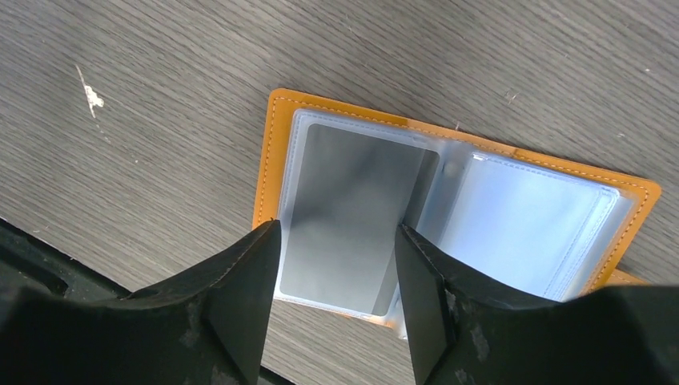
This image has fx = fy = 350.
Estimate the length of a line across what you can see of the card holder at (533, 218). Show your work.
True size ≈ 15.7 cm
Opposite edges: (257, 187), (607, 276)
Apparent size = √((607 − 257)² + (276 − 187)²) = 361 px
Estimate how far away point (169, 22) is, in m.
0.144
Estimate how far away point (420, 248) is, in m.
0.112
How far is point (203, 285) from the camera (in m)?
0.082
